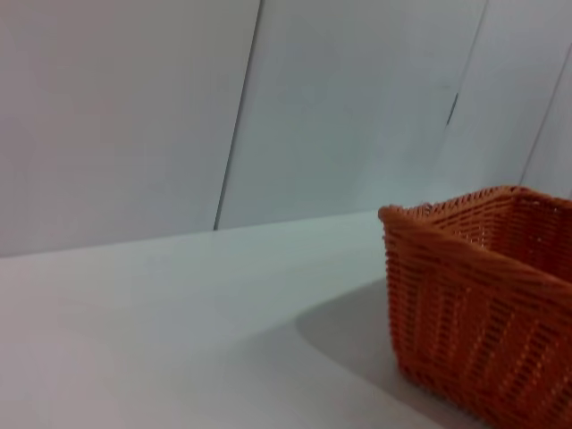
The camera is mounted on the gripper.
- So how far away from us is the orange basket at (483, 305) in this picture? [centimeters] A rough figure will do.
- Roughly 30 centimeters from the viewpoint.
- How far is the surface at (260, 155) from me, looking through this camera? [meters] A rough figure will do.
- 0.50 meters or so.
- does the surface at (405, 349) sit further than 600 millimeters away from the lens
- No
